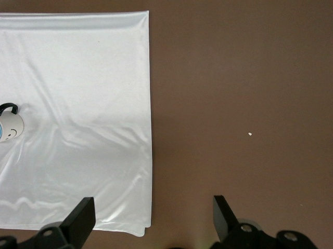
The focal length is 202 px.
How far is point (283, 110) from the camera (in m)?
0.598
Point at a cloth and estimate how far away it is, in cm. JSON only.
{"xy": [78, 104], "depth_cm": 62.3}
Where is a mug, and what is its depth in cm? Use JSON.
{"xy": [11, 124], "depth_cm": 60.7}
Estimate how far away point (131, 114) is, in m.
0.622
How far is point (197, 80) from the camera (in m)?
0.594
